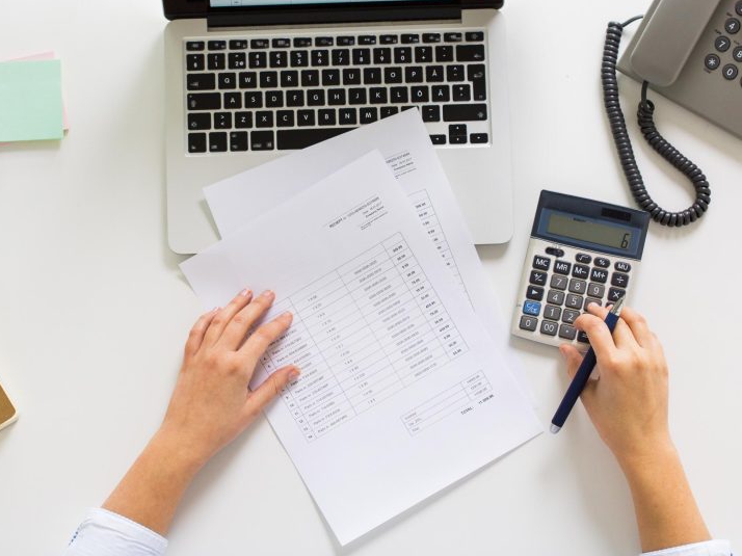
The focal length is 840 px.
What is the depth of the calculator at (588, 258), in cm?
89.1
